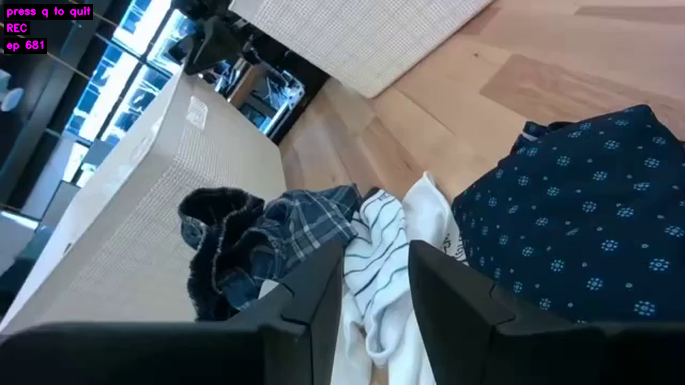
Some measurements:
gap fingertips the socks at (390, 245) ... 197 mm
